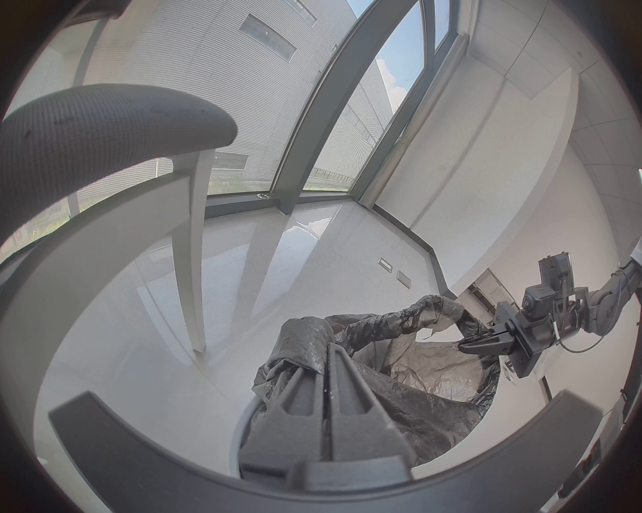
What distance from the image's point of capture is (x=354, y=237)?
123.7 centimetres

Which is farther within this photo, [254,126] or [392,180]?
[392,180]

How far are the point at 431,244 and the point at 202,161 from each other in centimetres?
263.6

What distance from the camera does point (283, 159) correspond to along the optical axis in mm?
862

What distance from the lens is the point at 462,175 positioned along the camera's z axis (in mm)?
1678

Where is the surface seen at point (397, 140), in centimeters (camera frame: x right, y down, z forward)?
(91.5, -141.1, 172.4)

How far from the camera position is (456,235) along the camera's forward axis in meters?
1.677

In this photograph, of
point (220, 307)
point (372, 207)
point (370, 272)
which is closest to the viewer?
point (220, 307)

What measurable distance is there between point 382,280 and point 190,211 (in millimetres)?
978

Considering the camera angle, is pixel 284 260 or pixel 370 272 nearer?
pixel 284 260

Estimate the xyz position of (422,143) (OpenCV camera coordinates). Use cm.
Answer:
(130.7, -147.7, 176.8)

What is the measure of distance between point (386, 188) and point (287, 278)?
7.031 ft

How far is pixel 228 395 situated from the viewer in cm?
28.0

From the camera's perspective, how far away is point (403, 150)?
5.748ft

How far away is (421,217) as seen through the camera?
7.011 ft

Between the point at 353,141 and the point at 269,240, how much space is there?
127.1cm

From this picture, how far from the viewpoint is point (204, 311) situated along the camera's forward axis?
39.1 centimetres

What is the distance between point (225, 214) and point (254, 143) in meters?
0.353

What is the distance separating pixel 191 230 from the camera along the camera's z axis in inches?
5.60

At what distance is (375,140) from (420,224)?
1.256 metres

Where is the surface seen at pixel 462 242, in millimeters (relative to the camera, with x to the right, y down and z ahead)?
(1428, -148, 1446)

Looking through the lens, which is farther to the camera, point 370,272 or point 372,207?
point 372,207

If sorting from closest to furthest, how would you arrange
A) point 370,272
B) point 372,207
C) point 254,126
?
point 254,126
point 370,272
point 372,207
